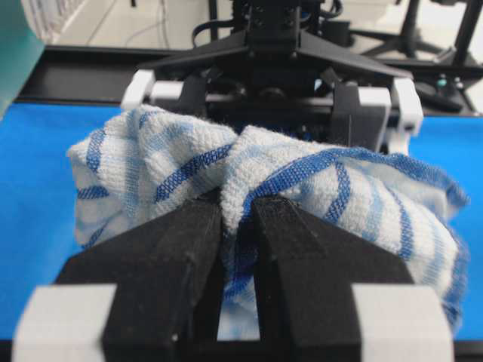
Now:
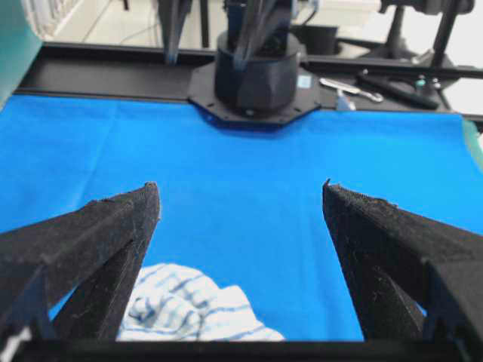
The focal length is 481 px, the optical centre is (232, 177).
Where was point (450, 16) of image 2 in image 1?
[475, 10]
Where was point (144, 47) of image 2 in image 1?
[149, 49]
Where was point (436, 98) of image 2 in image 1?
[459, 99]
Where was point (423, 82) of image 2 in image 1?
[444, 82]
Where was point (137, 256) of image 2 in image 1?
on the gripper
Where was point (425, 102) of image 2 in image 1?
[447, 103]
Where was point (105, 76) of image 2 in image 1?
[109, 81]
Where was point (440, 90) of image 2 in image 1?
[463, 90]
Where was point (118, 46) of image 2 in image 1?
[123, 48]
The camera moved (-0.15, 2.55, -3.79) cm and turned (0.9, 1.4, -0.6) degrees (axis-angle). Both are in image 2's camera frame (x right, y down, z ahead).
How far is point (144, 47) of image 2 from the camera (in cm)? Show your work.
Same point in image 1: (149, 49)
Lens distortion: small
Without the rotation = (149, 49) rotated by (-0.9, -1.4, 0.6) degrees = (139, 56)
Shift in y = 56 − 47 = 9 px, too small to triangulate
Estimated depth ≈ 86.9 cm
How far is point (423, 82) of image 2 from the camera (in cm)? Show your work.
Same point in image 1: (444, 82)
Lens distortion: small
Without the rotation = (444, 82) rotated by (-0.9, -1.4, 0.6) degrees = (430, 93)
Shift in y = 93 − 82 = 11 px
Pixels from centre = 93 − 177 = -84 px
Depth = (focal length × move down − pixels from centre × move ahead) ÷ shift = (481 × 2.55 − (-84) × (-3.79)) ÷ 11 = (1226.55 − 318.36) ÷ 11 = 908.19 ÷ 11 = 82.6 cm
